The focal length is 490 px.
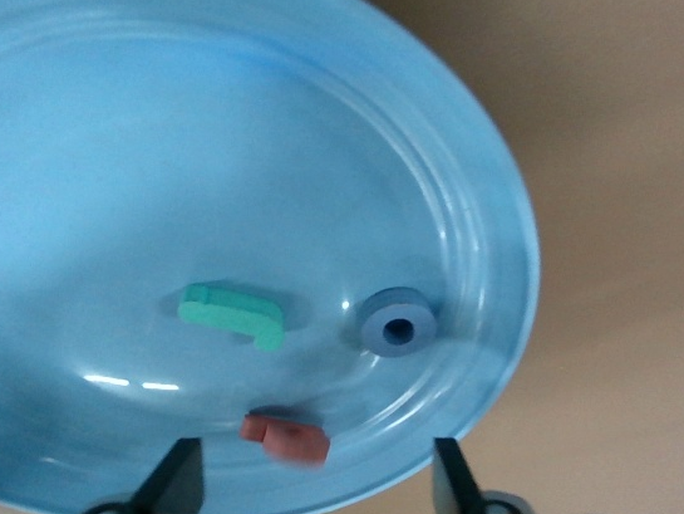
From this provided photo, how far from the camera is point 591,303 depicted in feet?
0.56

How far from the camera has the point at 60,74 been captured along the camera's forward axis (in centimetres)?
10.7

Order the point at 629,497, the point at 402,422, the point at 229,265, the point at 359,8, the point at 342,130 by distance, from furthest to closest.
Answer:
the point at 629,497
the point at 402,422
the point at 229,265
the point at 342,130
the point at 359,8

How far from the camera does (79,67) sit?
10.6cm

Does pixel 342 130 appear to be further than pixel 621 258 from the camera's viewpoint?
No

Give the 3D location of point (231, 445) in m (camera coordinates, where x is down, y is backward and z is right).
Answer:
(0.072, -0.184, -0.042)

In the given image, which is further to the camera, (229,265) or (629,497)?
(629,497)

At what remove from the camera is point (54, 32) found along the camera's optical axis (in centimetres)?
10.0

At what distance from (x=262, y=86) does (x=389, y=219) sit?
0.161 ft

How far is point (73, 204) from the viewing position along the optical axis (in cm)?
12.7

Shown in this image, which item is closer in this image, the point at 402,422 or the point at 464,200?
the point at 464,200

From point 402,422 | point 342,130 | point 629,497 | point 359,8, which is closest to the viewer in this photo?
point 359,8

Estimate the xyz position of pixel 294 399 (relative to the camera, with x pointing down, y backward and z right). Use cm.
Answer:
(5.2, -17.6, -1.7)

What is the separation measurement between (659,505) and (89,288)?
31.4cm

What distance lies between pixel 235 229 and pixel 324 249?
26 millimetres

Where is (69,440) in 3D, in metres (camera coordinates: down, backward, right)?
(0.065, -0.171, -0.097)

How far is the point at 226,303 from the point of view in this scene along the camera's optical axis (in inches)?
5.65

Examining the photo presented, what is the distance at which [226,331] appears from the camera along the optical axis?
15.6cm

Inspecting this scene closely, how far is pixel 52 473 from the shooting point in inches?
6.67

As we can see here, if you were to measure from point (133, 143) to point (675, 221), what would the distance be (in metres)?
0.16

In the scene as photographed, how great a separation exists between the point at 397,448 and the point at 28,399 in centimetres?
12.8

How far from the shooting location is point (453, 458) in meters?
0.14

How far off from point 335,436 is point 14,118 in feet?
0.46
